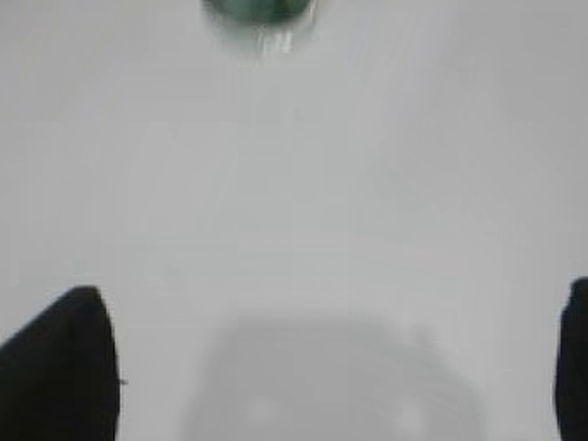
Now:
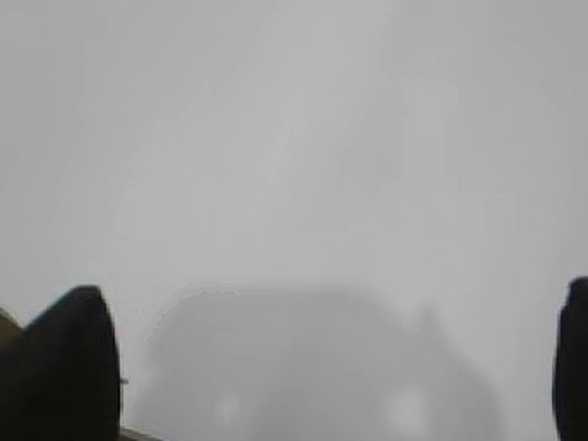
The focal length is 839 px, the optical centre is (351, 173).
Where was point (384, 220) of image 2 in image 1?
out of view
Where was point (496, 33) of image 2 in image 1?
[494, 271]
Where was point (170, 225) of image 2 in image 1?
out of view
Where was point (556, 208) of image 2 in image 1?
out of view
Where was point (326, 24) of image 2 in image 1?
[338, 263]
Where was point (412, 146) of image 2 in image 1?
[416, 392]
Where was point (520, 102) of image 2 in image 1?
[516, 344]
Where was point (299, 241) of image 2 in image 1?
out of view
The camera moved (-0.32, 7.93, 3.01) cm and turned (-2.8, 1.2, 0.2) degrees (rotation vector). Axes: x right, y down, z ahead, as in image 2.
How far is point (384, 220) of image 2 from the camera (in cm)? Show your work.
Same point in image 1: out of view, so can't triangulate
Estimated depth ≈ 28.9 cm
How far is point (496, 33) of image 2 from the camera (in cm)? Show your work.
Same point in image 1: (494, 271)
Lens distortion: small
Without the rotation = (494, 271) rotated by (2.8, -1.2, -0.2) degrees = (476, 229)
Shift in y = 229 - 33 = 196 px
Pixels from centre = 229 - 173 = 56 px
Depth = (focal length * move down - pixels from centre * move ahead) / shift = (839 * 7.93 - 56 * 3.01) / 196 = (6653.27 - 168.56) / 196 = 6484.71 / 196 = 33.1 cm
